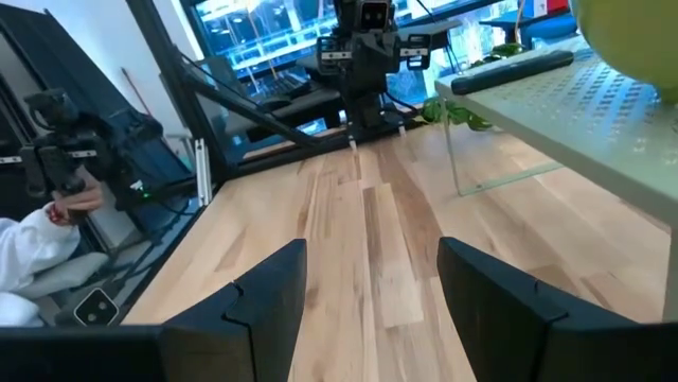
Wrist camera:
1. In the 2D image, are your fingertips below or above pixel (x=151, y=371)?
Above.
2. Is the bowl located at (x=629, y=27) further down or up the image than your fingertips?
Up.
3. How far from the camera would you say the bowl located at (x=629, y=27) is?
Around 15 centimeters.
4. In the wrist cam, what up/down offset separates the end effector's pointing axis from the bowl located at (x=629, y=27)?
7 centimeters up.
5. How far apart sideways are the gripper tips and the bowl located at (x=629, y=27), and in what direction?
12 centimeters right.
